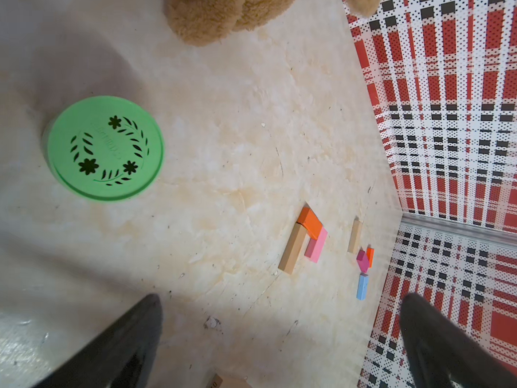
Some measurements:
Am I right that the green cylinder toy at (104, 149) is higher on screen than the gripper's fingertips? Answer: Yes.
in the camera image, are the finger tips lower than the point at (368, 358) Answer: No.
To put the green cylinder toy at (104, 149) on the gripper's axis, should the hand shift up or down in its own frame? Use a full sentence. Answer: For pointing at the green cylinder toy at (104, 149), the required vertical shift in the end effector's frame is up.
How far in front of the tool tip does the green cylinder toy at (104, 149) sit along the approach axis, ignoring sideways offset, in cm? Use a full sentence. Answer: Along the gripper's pointing direction, the green cylinder toy at (104, 149) lies ahead of the fingertips by 8.8 centimetres.
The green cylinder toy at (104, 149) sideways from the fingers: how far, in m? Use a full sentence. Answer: Centering the tool tip on the green cylinder toy at (104, 149) calls for a sideways translation of 0.116 metres left.
